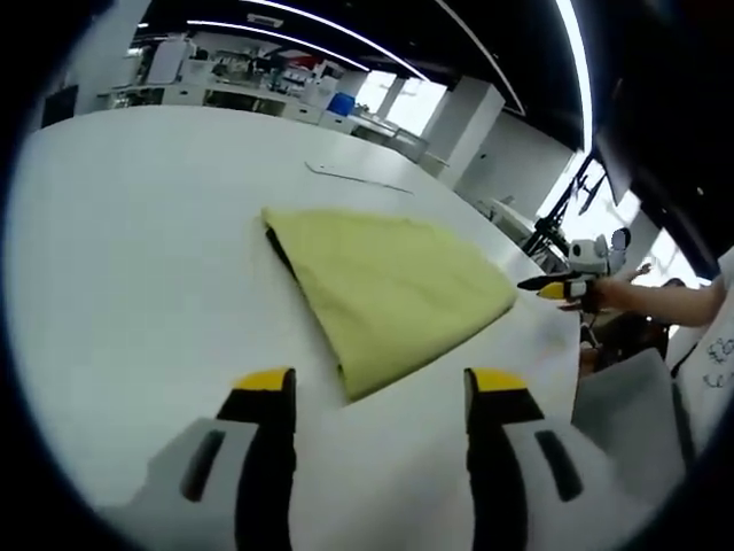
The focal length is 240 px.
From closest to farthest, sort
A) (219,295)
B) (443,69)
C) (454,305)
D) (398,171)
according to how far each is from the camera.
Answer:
(219,295) < (454,305) < (398,171) < (443,69)

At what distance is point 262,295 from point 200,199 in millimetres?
158

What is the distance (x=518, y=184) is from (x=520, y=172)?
25.5 cm

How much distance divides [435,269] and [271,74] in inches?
241.44

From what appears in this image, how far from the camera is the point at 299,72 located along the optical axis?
449.0cm

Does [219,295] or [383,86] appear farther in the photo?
[383,86]

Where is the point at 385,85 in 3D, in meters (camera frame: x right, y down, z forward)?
(0.237, -5.327, 5.564)

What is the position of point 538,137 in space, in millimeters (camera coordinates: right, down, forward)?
(3308, -2709, 3613)

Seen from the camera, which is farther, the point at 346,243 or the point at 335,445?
the point at 346,243

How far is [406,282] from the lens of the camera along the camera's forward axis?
0.858ft

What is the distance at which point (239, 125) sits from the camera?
494 millimetres

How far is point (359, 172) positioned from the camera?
539 millimetres

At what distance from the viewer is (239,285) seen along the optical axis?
165 mm

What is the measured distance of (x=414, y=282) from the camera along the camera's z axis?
0.880 ft

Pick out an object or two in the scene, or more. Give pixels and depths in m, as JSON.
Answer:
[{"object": "garment", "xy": [390, 287], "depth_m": 0.241}]

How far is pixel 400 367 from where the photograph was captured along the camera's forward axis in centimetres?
16.9

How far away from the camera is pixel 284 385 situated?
0.308 ft

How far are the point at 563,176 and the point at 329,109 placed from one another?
4332mm
